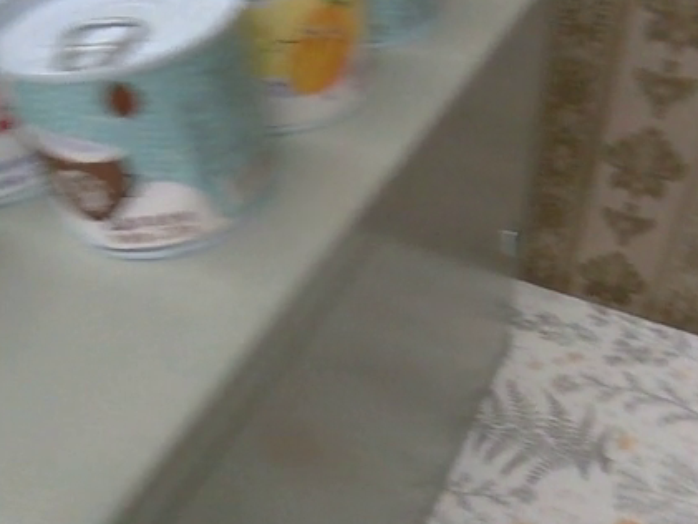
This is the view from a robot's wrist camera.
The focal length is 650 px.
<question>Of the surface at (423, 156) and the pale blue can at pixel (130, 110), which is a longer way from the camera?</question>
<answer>the surface at (423, 156)</answer>
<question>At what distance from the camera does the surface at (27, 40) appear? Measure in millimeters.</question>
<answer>197 mm</answer>
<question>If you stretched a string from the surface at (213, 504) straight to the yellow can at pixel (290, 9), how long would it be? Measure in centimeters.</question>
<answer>16.5 cm</answer>
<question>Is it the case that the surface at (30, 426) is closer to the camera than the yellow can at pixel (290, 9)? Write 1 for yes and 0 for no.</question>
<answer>1</answer>
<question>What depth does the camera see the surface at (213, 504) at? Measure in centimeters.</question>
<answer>18.8 cm</answer>
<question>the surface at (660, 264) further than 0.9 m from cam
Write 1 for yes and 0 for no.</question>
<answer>0</answer>
